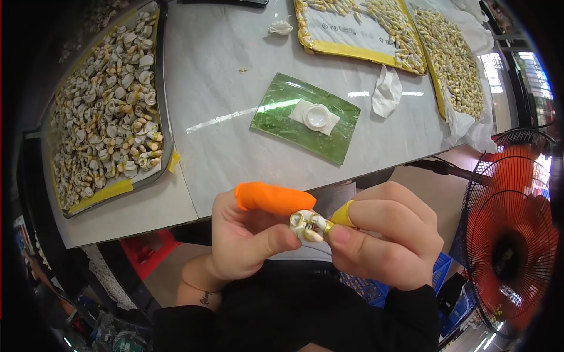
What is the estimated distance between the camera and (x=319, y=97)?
0.172 meters

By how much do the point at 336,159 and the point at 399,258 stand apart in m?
0.139

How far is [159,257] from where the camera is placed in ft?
2.309

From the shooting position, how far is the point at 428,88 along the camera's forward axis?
19.1 centimetres

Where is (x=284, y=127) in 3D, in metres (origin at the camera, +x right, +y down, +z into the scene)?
(-0.004, -0.057, 0.175)

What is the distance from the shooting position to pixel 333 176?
0.199 metres

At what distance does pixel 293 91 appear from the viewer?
16.8cm

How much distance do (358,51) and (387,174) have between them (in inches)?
38.45

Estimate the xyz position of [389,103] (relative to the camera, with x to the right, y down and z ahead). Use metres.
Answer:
(0.124, -0.100, 0.181)

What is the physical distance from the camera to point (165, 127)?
0.141m

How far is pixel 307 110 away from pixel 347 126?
49mm

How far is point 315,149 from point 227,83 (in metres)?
0.117

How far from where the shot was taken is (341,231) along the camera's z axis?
9.5 cm

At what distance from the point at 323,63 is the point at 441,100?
8.06 inches

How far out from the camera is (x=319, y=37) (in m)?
0.155

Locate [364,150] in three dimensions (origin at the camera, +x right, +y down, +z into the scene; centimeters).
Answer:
(9.0, -4.1, 19.7)

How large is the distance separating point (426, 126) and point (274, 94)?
0.227 metres

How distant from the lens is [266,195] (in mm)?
116
